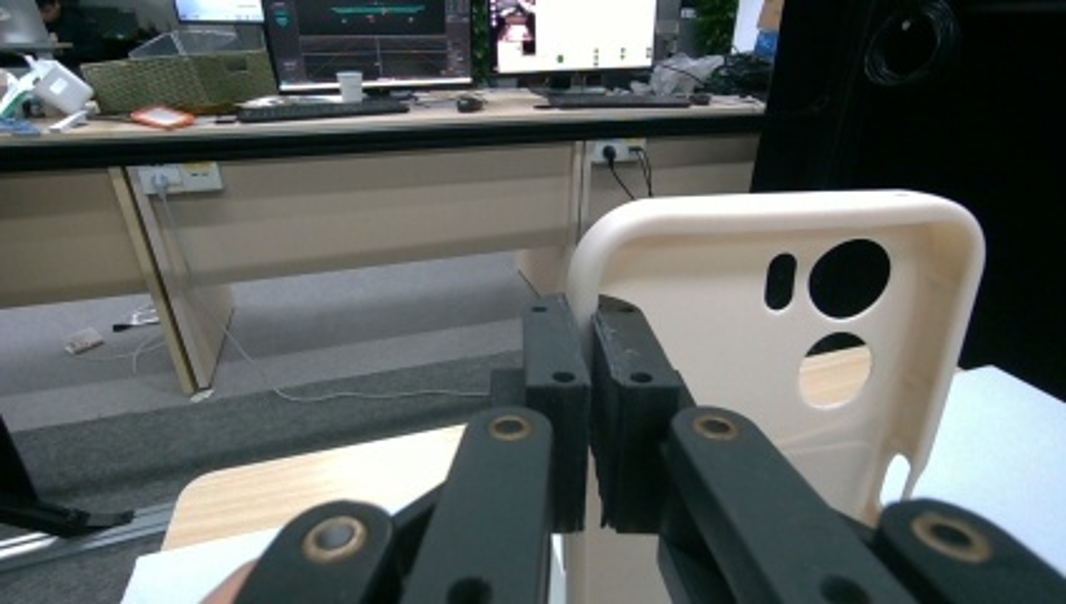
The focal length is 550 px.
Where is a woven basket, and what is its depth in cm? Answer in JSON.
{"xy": [194, 81], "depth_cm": 134.1}
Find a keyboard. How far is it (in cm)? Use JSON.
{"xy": [307, 109], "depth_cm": 145.7}
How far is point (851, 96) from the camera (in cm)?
122.3
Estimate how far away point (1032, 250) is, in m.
1.02
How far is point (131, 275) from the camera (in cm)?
137.3
